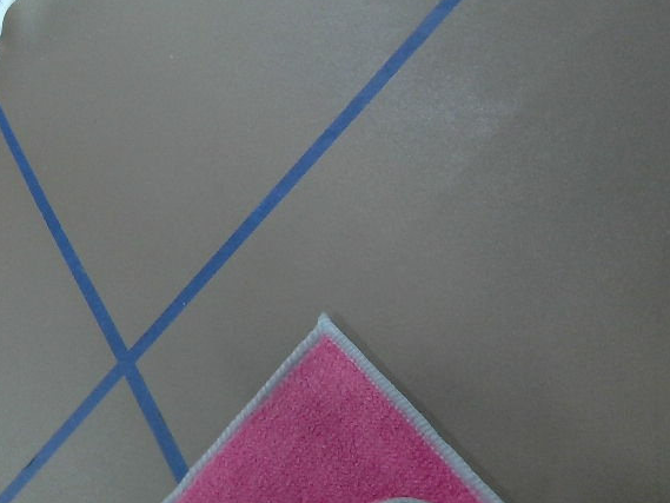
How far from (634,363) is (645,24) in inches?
5.98

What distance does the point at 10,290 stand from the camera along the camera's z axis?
0.410 meters

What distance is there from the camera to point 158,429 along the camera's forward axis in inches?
11.99

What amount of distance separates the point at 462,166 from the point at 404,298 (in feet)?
0.232

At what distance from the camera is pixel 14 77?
0.503 m

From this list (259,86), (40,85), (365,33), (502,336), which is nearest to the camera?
(502,336)

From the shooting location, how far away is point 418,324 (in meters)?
0.253

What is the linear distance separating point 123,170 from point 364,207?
0.200m

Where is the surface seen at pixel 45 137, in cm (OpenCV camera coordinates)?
(-24.0, -9.5, 45.0)

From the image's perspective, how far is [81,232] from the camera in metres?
0.390

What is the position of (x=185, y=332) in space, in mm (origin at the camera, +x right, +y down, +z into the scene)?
(-87, 48, 317)

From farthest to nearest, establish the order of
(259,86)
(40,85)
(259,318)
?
(40,85)
(259,86)
(259,318)

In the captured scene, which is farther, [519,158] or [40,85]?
[40,85]

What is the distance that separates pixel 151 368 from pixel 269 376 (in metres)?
0.085

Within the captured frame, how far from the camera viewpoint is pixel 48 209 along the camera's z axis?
41.7 centimetres

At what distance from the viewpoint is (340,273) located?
0.280m

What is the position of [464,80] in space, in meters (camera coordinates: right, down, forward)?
(0.067, -0.088, 0.280)

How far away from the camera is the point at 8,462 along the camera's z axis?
35.5 centimetres

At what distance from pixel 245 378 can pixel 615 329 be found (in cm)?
17.8

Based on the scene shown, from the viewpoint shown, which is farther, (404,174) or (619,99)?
(404,174)

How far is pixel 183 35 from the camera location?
402 mm

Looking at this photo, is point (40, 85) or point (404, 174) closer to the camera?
point (404, 174)

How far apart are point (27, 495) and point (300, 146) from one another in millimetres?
276
